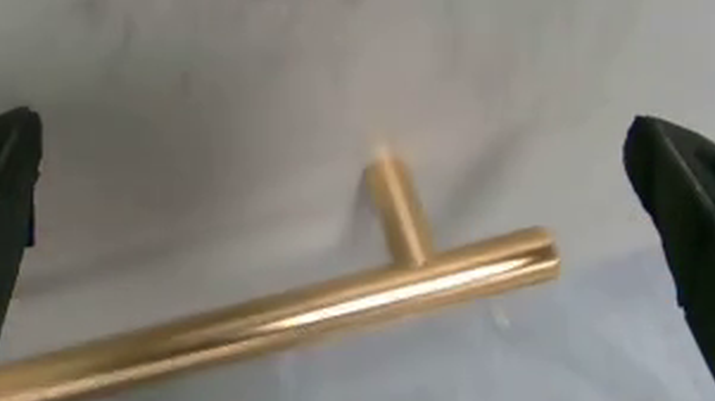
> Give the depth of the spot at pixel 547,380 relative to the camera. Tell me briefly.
I'd estimate 0.625 meters.
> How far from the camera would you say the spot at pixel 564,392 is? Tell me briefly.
0.622 meters, roughly.
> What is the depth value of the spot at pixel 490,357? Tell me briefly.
That's 0.631 meters.
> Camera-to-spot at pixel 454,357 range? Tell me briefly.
I'd say 0.630 meters.
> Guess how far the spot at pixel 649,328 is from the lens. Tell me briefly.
0.643 meters or so.
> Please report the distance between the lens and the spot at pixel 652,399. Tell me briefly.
Depth: 0.622 meters.
